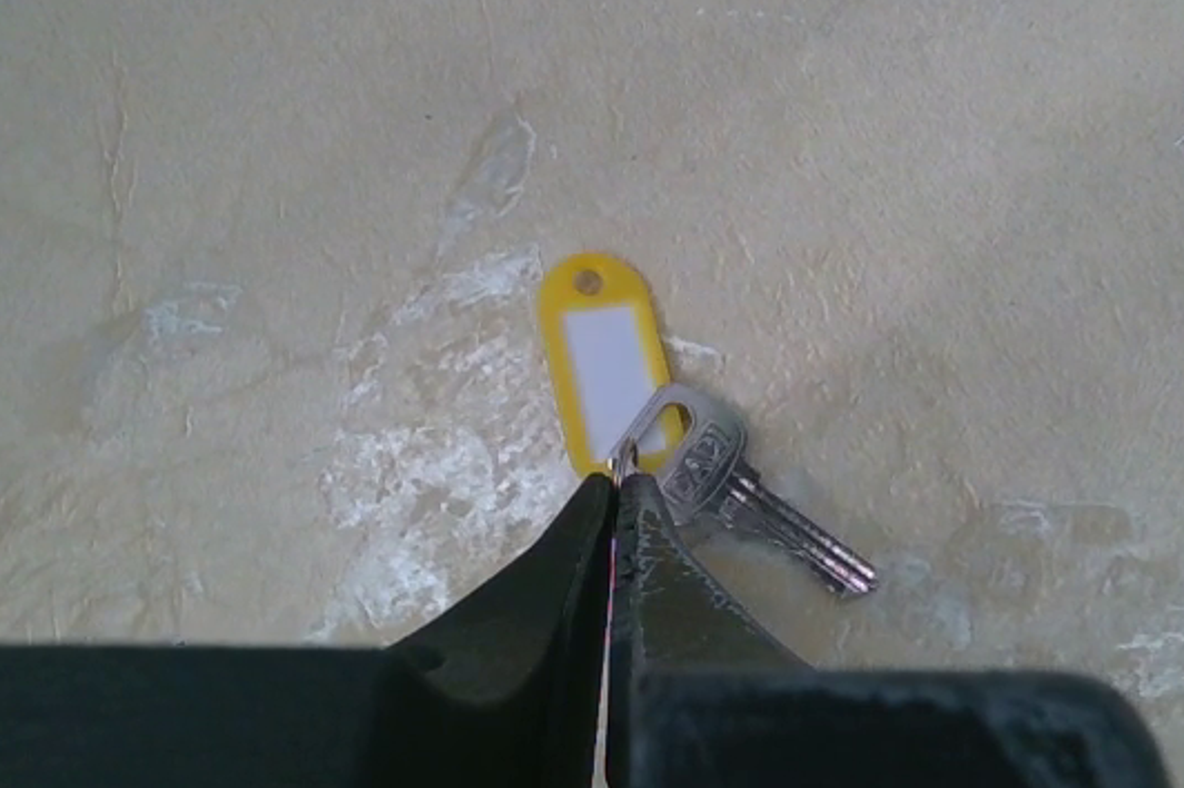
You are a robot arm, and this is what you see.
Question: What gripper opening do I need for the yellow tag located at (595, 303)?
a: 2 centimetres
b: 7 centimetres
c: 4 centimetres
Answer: a: 2 centimetres

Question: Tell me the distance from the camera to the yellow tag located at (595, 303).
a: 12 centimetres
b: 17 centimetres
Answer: b: 17 centimetres

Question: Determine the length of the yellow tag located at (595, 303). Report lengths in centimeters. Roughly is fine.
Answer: 4 centimetres

